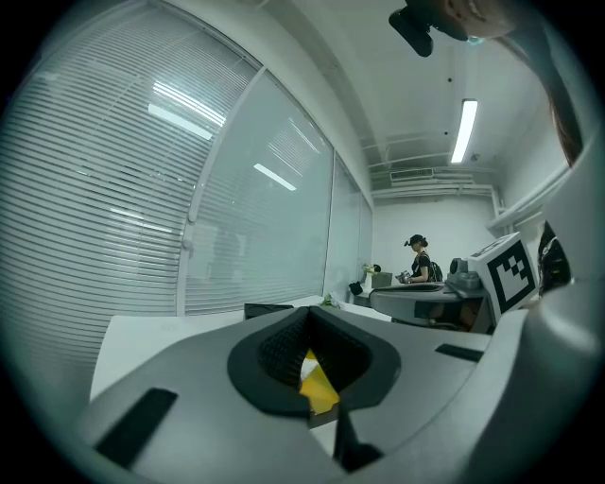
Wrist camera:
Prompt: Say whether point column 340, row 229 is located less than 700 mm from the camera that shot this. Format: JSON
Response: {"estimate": false}

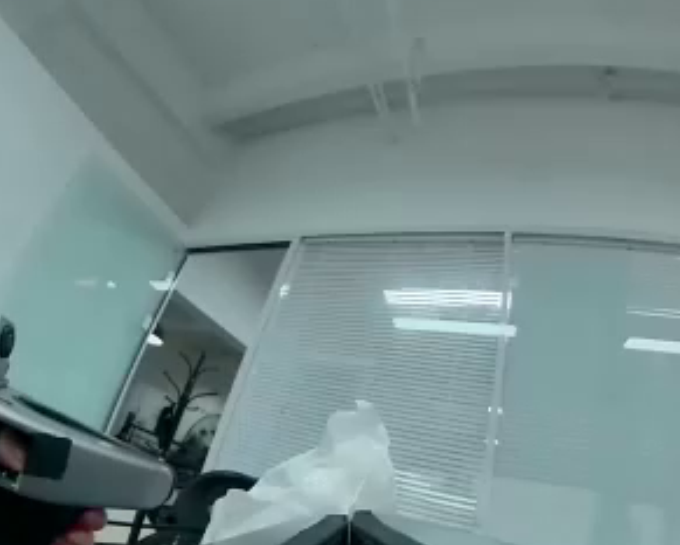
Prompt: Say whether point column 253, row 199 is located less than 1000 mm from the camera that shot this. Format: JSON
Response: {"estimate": false}

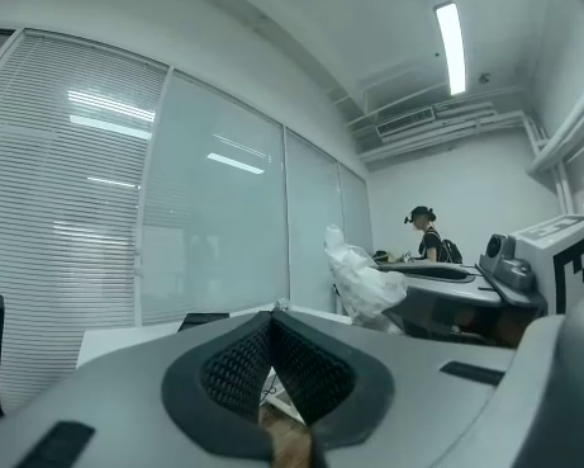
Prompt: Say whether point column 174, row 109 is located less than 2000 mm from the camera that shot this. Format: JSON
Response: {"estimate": true}

